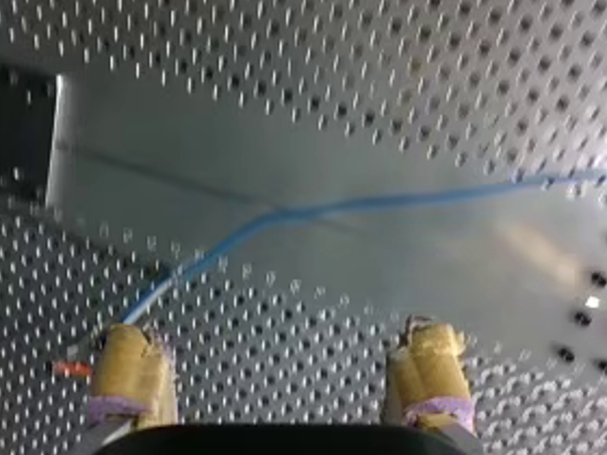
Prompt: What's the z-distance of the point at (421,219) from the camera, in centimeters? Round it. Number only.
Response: 48

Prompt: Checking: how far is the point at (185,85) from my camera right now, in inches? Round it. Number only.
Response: 19

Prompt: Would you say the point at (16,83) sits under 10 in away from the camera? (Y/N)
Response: N

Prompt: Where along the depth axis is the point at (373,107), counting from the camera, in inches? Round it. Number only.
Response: 18

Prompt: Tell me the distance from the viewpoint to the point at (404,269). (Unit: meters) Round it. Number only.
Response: 0.49

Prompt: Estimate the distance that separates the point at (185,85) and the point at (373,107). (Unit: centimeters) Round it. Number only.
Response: 14

